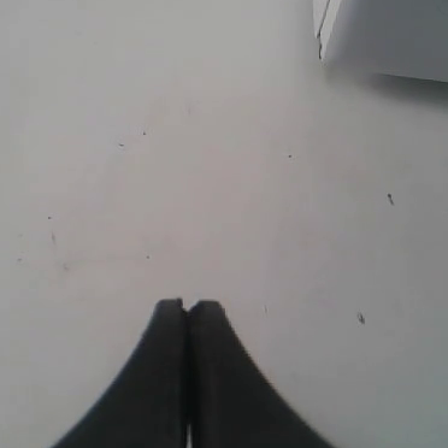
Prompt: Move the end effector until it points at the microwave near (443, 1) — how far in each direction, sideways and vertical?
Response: The offset is 13.6cm to the right and 5.2cm up.

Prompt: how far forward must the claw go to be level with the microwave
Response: Still 22.7cm.

